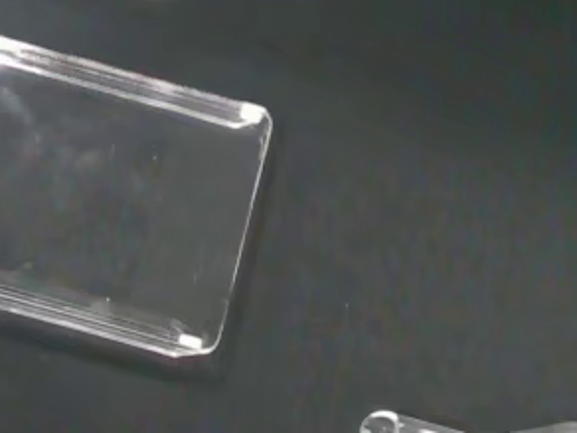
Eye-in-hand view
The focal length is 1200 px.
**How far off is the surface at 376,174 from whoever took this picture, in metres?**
0.425

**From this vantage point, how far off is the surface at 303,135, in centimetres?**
42.6

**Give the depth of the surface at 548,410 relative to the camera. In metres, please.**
0.398

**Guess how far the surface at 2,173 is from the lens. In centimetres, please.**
39.3

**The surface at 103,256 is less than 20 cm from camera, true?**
Nope.

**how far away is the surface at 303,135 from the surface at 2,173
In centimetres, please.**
10.6

